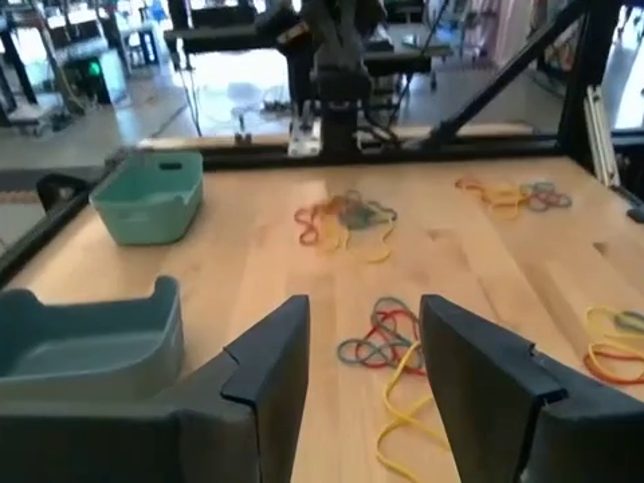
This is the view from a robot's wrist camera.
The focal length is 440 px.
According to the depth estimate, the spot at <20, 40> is one hundred forty-two inches from the camera.
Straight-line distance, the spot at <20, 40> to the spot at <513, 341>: one hundred eighty-three inches.
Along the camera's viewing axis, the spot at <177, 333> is thirteen inches out.
